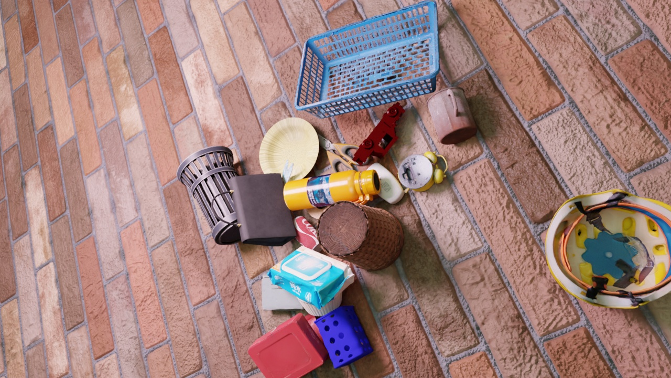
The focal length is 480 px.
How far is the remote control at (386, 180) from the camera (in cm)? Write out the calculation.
Edge pixels: (372, 163), (397, 202)
True size parallel to the image plane ≈ 11.3 cm
Apparent size = √((397 - 372)² + (202 - 163)²) = 46 px
Distance from the camera = focal length · true size / apparent size = 480 · 11.3 / 46 = 117.9 cm
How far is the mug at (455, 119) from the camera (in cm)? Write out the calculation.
Edge pixels: (442, 89), (461, 142)
True size parallel to the image plane ≈ 12.6 cm
Apparent size = √((461 - 442)² + (142 - 89)²) = 56 px
Distance from the camera = focal length · true size / apparent size = 480 · 12.6 / 56 = 108.0 cm
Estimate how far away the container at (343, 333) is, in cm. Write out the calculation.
Edge pixels: (332, 311), (354, 361)
True size parallel to the image plane ≈ 12.6 cm
Apparent size = √((354 - 332)² + (361 - 311)²) = 55 px
Distance from the camera = focal length · true size / apparent size = 480 · 12.6 / 55 = 110.0 cm
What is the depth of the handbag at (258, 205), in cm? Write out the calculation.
Edge pixels: (263, 174), (263, 245)
True size parallel to the image plane ≈ 17.6 cm
Apparent size = 245 - 174 = 71 px
Distance from the camera = focal length · true size / apparent size = 480 · 17.6 / 71 = 119.0 cm
